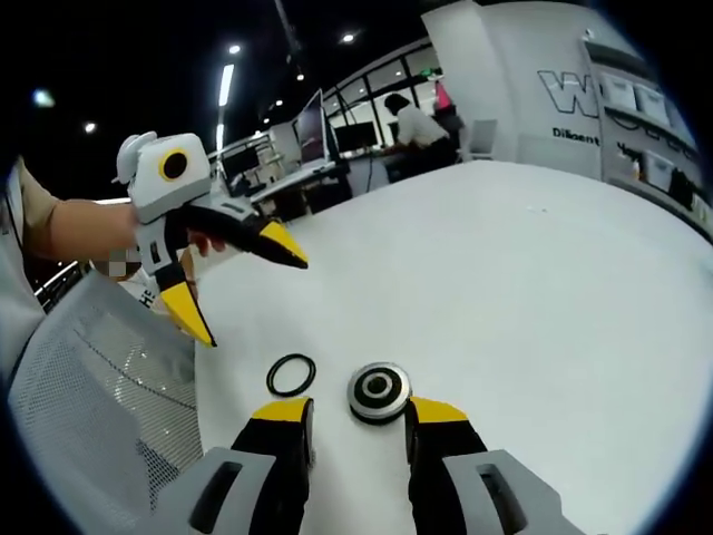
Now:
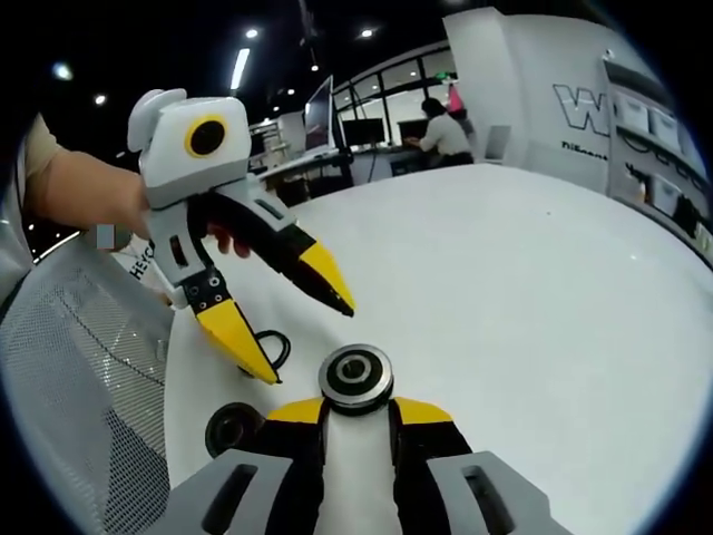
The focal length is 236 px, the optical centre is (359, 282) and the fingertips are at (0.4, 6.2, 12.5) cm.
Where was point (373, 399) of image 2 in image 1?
[395, 410]
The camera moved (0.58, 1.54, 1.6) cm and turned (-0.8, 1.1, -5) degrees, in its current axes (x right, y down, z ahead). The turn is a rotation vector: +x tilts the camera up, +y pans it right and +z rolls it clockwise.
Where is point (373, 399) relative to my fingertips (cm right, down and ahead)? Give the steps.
In image 1: (395, 410)
Lens distortion: too large to triangulate
Estimated depth ≈ 11.2 cm
Right of the camera ≈ 0.7 cm
Down from the camera ≈ 6.1 cm
Offset = (right, down, depth) - fingertips = (0.7, 6.1, 11.2) - (0.4, 6.2, 12.5) = (0.3, -0.1, -1.3) cm
Between the fingers? yes
